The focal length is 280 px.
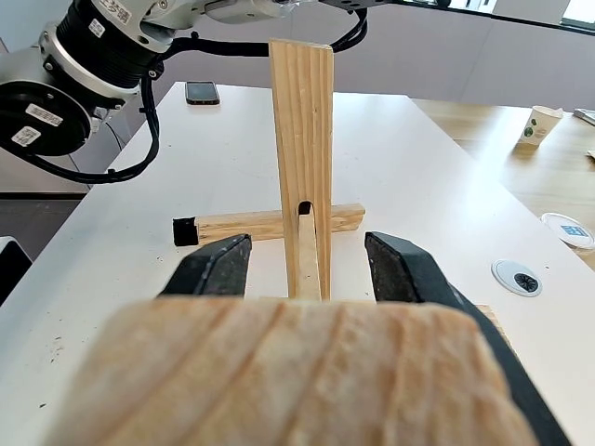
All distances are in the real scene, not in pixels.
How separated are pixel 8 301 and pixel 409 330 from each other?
386 millimetres

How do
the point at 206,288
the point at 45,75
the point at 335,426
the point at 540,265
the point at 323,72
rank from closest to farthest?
1. the point at 335,426
2. the point at 206,288
3. the point at 323,72
4. the point at 45,75
5. the point at 540,265

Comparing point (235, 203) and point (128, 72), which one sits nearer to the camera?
point (128, 72)

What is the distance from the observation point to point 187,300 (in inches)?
2.56

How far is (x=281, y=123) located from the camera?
0.145 meters

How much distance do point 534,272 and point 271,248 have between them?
33.7cm

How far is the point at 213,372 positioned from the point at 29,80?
28.9 centimetres

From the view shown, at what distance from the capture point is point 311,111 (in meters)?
0.145

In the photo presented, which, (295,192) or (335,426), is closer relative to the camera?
(335,426)

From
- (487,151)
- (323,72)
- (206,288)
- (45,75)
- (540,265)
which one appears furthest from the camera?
(487,151)

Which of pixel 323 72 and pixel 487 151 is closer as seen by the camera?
pixel 323 72

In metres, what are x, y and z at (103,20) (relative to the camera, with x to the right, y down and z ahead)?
(-0.145, -0.151, 0.200)

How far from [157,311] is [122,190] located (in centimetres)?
43.8

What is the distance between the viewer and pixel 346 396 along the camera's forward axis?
0.047m

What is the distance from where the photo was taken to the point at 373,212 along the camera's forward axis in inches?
17.20

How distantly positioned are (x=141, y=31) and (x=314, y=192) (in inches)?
7.10

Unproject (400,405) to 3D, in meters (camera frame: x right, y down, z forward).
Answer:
(0.015, 0.028, 0.045)

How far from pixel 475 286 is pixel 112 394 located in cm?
38.0

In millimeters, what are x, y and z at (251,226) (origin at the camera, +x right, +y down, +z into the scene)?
(-67, -6, 353)

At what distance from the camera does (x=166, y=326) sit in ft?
0.187

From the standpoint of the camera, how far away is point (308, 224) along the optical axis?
0.159 metres

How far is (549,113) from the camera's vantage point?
0.708 meters

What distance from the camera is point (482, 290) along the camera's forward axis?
0.336 meters
